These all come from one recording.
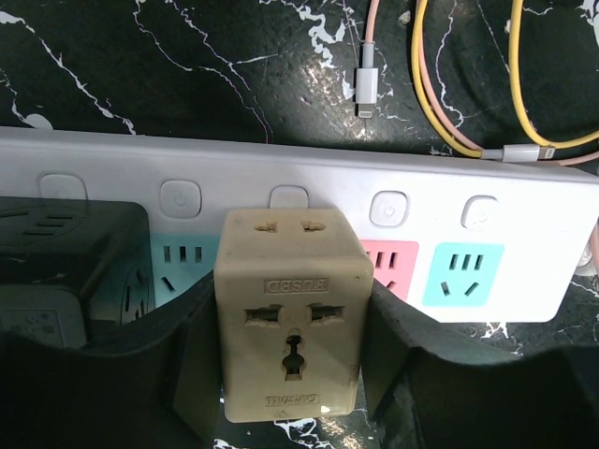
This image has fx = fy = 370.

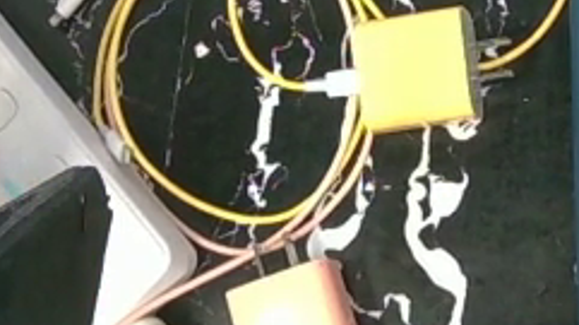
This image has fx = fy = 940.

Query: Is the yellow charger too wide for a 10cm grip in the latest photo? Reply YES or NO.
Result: NO
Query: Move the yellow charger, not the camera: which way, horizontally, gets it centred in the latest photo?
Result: Left
